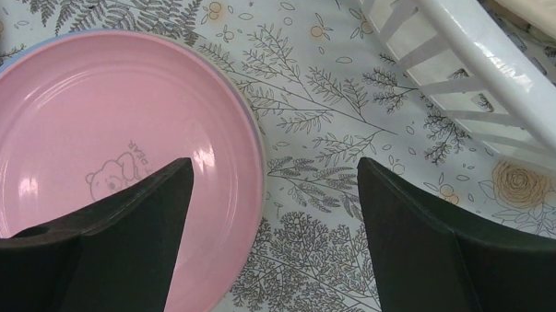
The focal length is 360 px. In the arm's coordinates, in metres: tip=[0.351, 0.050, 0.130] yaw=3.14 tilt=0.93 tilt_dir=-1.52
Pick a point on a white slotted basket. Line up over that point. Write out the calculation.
White slotted basket: at (443, 16)
Where the gripper would land: (287, 155)
Gap right in the image ≈ 0.052 m
Gap up in the image ≈ 0.046 m
Image right, in the arm's axes = (cos(yaw), sin(yaw)) = (cos(3.14), sin(3.14)) = (-1.000, 0.002)
Image up, in the arm's axes = (-sin(yaw), cos(yaw)) = (-0.002, -1.000)
Move = gap right × image right + gap up × image up = 0.052 × (-1.000, 0.002) + 0.046 × (-0.002, -1.000) = (-0.052, -0.046) m
New position = tip + move = (0.351, 0.050) + (-0.052, -0.046) = (0.299, 0.004) m
Distance to move = √((-0.052)² + (-0.046)²) = 0.069 m
Already lined up (within 0.02 m)? 0.069 ≥ 0.02, so no
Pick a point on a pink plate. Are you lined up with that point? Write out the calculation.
Pink plate: at (102, 162)
Where the gripper would land: (287, 155)
Gap right in the image ≈ -0.124 m
Gap up in the image ≈ -0.004 m
Image right, in the arm's axes = (cos(yaw), sin(yaw)) = (cos(3.14), sin(3.14)) = (-1.000, 0.002)
Image up, in the arm's axes = (-sin(yaw), cos(yaw)) = (-0.002, -1.000)
Move = gap right × image right + gap up × image up = -0.124 × (-1.000, 0.002) + (-0.004) × (-0.002, -1.000) = (0.124, 0.004) m
New position = tip + move = (0.351, 0.050) + (0.124, 0.004) = (0.475, 0.054) m
Distance to move = √(0.124² + 0.004²) = 0.124 m
Lined up (within 0.02 m)? 0.124 ≥ 0.02, so no
